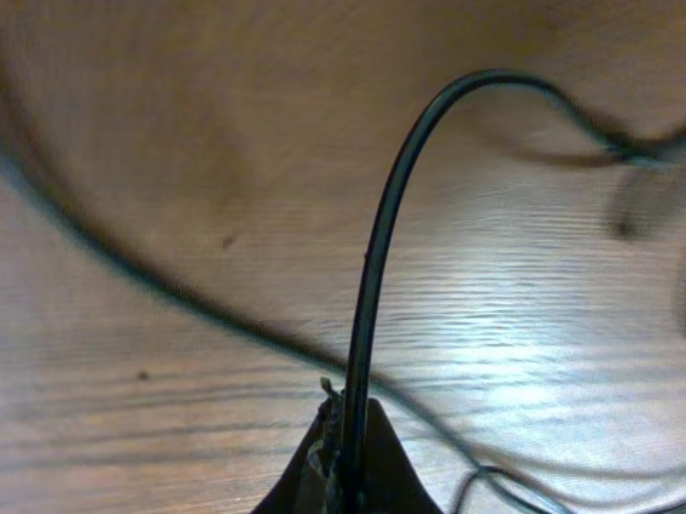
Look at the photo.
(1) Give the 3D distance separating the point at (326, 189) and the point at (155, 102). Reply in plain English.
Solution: ~5 cm
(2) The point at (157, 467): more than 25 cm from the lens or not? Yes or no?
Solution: No
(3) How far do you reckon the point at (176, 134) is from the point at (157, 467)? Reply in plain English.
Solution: 10 cm or so.
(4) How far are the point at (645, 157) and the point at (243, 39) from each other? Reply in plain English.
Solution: Roughly 13 cm in a straight line.
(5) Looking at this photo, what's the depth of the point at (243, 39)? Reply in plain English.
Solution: Estimated at 11 cm.
